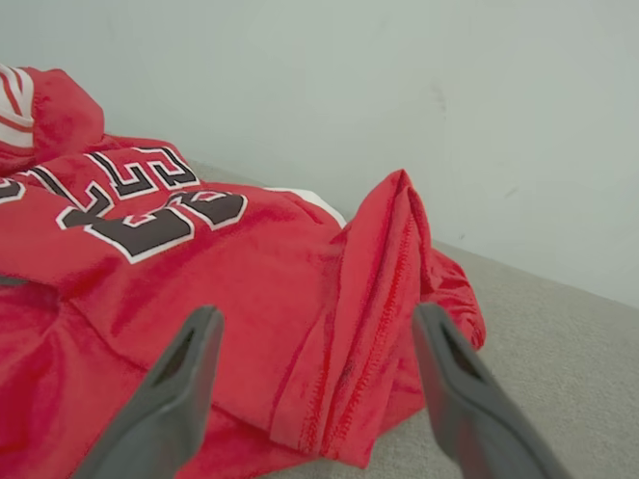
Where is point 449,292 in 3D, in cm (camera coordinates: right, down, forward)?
(7.3, 3.0, 27.1)

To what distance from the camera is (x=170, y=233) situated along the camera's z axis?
219 millimetres

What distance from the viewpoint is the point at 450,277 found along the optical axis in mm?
284

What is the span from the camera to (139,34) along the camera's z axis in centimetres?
58.5

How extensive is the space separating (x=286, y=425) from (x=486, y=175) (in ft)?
1.903

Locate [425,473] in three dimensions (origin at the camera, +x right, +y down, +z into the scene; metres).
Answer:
(0.047, 0.104, 0.211)

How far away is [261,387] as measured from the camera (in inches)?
7.32

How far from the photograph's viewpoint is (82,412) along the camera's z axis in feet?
0.550

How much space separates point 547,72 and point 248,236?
0.507 metres

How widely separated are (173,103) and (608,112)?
0.567 metres

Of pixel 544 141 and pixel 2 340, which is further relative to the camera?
pixel 544 141

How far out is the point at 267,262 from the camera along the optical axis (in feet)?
0.795

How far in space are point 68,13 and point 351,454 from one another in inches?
24.77

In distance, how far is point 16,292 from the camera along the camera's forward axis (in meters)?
0.194

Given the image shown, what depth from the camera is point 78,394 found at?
17.1cm

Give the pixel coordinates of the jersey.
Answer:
(229, 300)

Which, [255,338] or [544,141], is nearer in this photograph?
[255,338]

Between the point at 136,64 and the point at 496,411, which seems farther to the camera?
the point at 136,64
